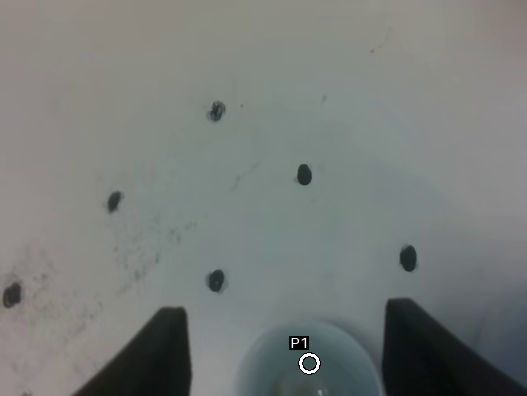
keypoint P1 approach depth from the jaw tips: 78 millimetres
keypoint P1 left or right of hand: right
